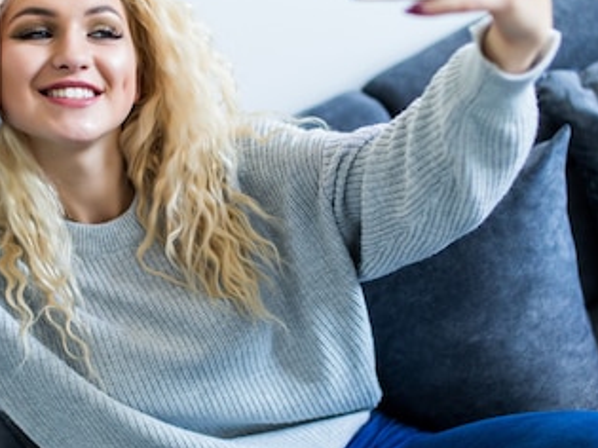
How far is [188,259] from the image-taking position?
1131 millimetres

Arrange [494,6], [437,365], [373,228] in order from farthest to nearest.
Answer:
[437,365] > [373,228] > [494,6]

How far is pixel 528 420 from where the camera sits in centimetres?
114

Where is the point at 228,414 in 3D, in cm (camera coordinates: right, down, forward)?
(-9, 25, 114)

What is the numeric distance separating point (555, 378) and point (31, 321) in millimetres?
767

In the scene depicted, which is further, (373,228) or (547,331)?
(547,331)

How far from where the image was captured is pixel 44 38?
3.51 ft

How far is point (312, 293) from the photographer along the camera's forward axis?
1.14 meters

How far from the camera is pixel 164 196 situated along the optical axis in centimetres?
114

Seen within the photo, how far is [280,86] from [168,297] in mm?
592

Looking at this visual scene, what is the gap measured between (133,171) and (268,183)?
189mm

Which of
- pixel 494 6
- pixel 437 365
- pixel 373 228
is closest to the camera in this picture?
pixel 494 6

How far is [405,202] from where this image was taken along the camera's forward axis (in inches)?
38.6

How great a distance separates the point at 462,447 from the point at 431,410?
18 centimetres

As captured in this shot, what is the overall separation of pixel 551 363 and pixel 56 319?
726 mm

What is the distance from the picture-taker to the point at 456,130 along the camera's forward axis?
0.89 m

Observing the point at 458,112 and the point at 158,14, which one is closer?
the point at 458,112

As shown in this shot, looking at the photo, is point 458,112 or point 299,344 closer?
point 458,112

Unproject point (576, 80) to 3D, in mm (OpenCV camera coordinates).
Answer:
(443, -230, 1456)

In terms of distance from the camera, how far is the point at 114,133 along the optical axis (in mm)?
1176

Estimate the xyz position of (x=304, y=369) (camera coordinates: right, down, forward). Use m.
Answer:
(0.01, 0.20, 1.17)

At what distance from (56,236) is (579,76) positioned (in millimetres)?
896

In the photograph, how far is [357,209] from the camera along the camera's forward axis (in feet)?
3.47
